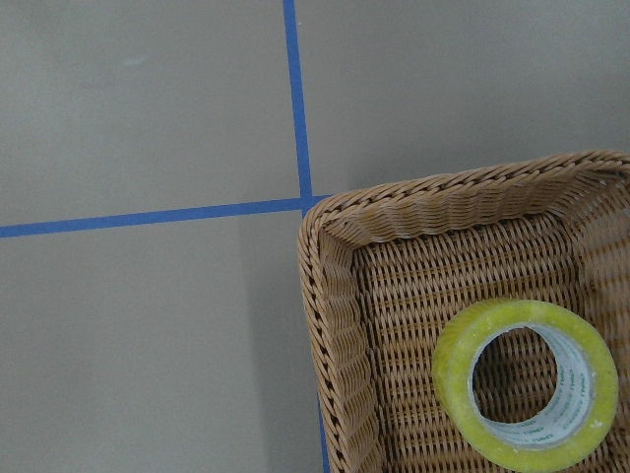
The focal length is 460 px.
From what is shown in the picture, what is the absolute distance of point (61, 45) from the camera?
42.0 centimetres

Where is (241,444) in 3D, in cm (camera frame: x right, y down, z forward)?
(-6.0, 16.8, 37.2)

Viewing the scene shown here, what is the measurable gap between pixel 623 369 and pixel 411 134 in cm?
24.0

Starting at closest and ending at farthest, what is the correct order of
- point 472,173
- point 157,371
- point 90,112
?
1. point 472,173
2. point 157,371
3. point 90,112

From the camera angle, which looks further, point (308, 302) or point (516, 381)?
point (516, 381)

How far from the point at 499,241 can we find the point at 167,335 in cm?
28.3

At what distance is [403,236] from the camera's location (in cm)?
36.7

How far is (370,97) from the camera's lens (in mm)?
396

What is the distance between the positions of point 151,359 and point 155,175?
0.517ft

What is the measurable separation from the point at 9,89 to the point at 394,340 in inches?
16.21

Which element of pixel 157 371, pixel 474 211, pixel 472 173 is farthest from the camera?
pixel 157 371

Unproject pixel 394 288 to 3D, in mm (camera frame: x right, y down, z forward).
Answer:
(63, 40, 365)

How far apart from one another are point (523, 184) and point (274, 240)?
0.198 m

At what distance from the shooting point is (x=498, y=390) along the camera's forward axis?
0.354 meters

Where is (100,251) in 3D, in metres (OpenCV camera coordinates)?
(-0.187, 0.012, 0.398)

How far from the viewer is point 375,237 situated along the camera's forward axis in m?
0.362

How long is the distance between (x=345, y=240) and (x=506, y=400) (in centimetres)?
17.5

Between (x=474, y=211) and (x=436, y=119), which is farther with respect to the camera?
(x=436, y=119)

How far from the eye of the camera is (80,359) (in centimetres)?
39.0

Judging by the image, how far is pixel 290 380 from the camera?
0.375 metres

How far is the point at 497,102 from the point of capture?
1.275 ft

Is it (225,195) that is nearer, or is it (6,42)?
(225,195)

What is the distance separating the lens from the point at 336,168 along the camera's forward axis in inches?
15.44
